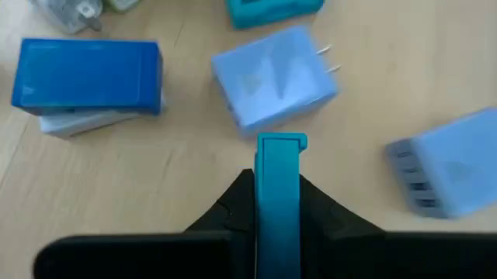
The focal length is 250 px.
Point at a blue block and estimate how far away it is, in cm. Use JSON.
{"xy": [80, 74], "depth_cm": 11.7}
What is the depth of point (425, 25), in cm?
17.8
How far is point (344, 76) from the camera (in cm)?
16.4
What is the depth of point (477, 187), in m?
0.127
